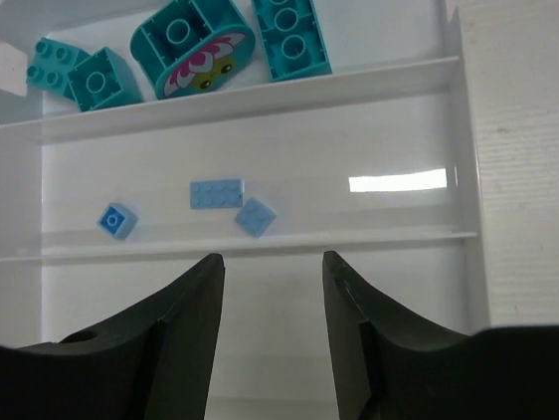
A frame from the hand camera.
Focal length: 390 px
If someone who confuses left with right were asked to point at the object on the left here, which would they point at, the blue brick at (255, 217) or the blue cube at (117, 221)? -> the blue brick
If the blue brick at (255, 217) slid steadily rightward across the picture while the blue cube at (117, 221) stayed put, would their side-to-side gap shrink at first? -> no
